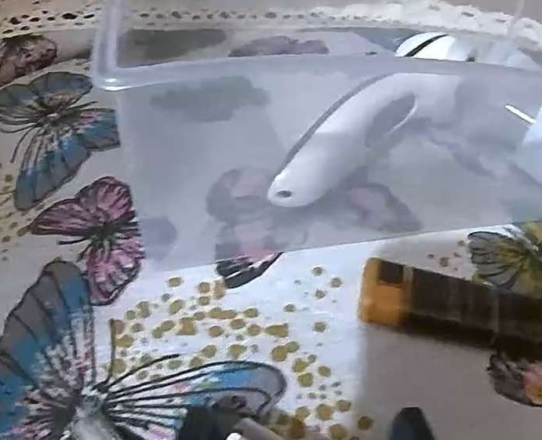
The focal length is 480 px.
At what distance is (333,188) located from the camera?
0.145 meters

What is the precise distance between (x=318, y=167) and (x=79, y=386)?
0.304 feet

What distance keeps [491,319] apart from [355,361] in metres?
0.047

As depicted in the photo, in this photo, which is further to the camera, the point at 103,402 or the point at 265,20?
the point at 265,20

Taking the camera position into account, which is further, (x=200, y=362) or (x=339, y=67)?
(x=200, y=362)

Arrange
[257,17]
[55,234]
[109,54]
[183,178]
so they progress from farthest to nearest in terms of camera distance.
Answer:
[257,17] > [55,234] > [183,178] > [109,54]

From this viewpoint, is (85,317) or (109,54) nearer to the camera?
(109,54)

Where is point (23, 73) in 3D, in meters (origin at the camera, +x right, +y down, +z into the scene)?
(-0.136, -0.085, 0.235)

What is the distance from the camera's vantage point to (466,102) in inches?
5.07

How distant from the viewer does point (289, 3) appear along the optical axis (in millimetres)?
295

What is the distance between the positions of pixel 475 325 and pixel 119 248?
0.393 feet

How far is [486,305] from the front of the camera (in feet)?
0.474

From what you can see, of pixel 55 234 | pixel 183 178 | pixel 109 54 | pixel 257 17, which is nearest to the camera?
pixel 109 54

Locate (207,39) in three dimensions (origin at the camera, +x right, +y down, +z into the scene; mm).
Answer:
(-39, -111, 280)

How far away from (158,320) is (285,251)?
4.9 cm

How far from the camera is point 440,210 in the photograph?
16.6 cm

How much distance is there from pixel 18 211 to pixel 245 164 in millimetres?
99

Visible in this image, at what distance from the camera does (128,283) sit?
15.0cm

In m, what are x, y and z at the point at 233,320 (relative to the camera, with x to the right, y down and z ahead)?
(-0.012, 0.030, 0.144)

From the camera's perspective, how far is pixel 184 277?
0.504ft

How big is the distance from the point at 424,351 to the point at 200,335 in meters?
0.070

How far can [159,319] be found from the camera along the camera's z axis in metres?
0.143

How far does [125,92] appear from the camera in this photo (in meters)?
0.103
